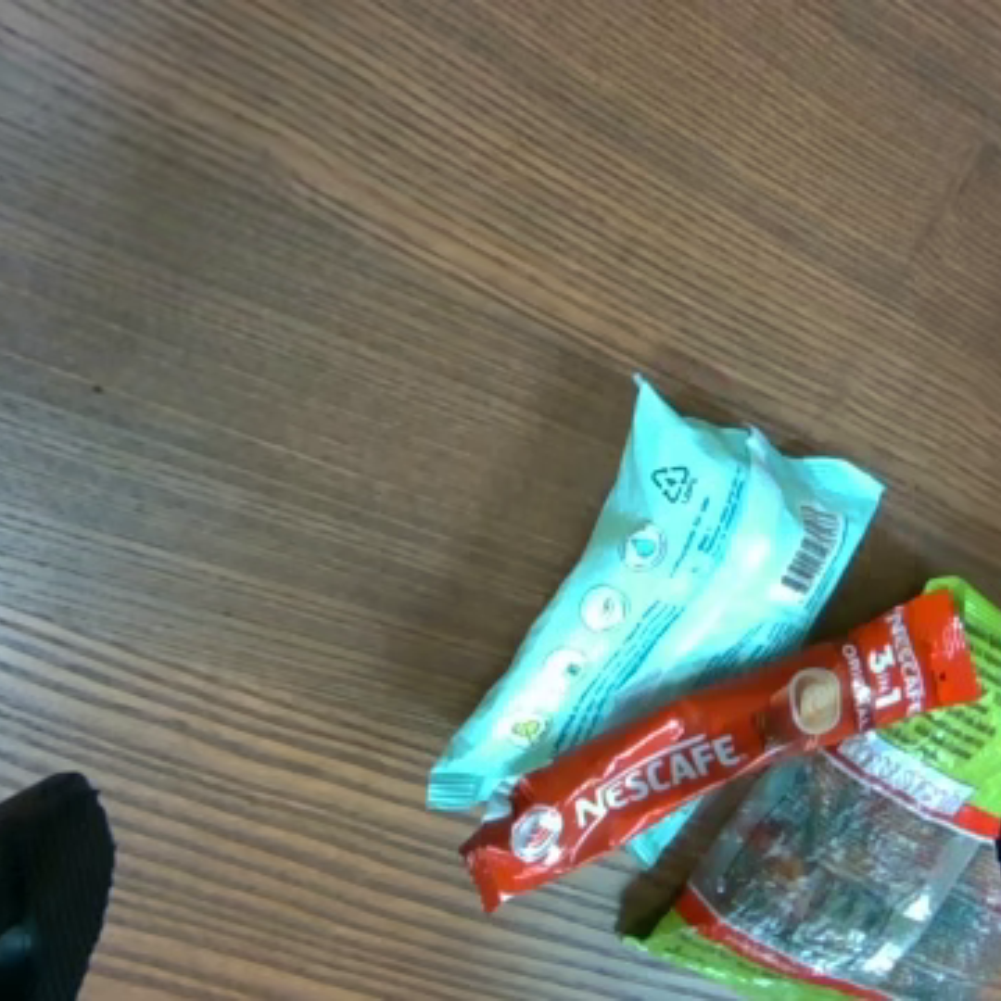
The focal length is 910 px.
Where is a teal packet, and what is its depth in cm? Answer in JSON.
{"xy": [690, 596], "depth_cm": 23.0}
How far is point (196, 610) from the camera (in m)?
0.235
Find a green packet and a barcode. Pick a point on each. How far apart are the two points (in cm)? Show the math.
Green packet: pixel (841, 905), depth: about 28.9 cm
Barcode: pixel (821, 524), depth: about 24.1 cm
Gap in the image plane: about 12.5 cm
Depth gap = 28.9 - 24.1 = 4.8 cm
Distance = sqrt(gap in the image plane^2 + depth gap^2) = sqrt(12.5^2 + 4.8^2) = 13.4 cm
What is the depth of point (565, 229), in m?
0.228
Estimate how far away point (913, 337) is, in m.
0.260
